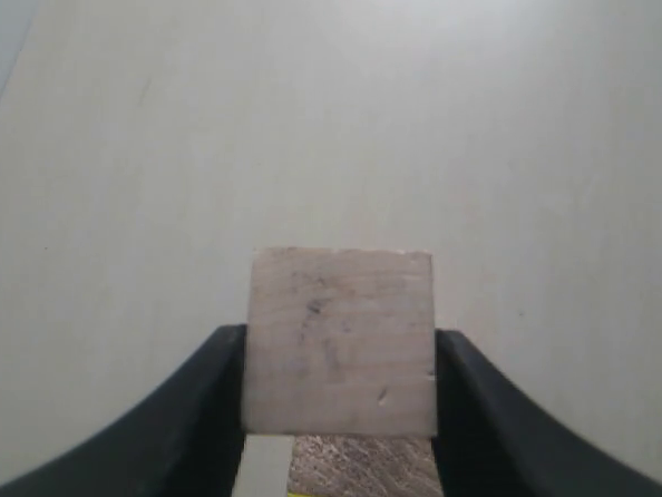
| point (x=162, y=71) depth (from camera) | 49.6 centimetres |
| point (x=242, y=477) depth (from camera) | 6.7 centimetres |
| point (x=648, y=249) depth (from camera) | 37.3 centimetres |
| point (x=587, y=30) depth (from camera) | 44.3 centimetres |
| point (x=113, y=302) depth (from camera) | 42.0 centimetres |
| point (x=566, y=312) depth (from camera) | 36.6 centimetres |
